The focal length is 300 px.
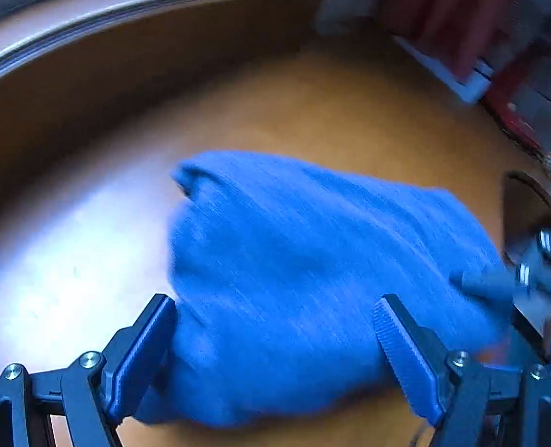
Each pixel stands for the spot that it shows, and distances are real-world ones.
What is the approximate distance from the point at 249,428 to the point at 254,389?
0.101 m

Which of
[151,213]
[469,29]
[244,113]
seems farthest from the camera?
[469,29]

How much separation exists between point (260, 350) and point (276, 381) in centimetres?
1.5

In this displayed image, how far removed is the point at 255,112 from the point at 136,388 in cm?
30.8

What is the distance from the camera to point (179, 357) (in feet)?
0.348

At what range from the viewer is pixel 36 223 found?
185mm

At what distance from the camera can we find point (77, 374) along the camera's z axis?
0.210 ft

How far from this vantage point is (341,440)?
18.5 cm

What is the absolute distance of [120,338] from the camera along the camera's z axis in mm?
84

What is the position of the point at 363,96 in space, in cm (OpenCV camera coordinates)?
(14.2, -20.4, 44.0)

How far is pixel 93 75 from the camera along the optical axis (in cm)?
23.0

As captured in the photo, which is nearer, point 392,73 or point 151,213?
point 151,213

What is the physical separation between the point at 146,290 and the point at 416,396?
184mm

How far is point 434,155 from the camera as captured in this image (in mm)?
432

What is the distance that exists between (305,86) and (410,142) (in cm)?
18.2

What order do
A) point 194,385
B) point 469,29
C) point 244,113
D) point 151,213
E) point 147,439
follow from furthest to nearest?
point 469,29 → point 244,113 → point 151,213 → point 147,439 → point 194,385

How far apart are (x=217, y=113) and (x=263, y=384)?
275 millimetres

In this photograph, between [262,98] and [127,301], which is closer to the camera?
[127,301]

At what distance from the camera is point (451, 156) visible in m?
0.456

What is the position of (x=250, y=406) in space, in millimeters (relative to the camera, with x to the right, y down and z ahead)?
(-11, 76, 109)

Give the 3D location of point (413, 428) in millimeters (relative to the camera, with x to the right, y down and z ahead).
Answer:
(122, 184, 202)

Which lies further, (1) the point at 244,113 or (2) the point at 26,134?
(1) the point at 244,113

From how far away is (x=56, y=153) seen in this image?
218 millimetres
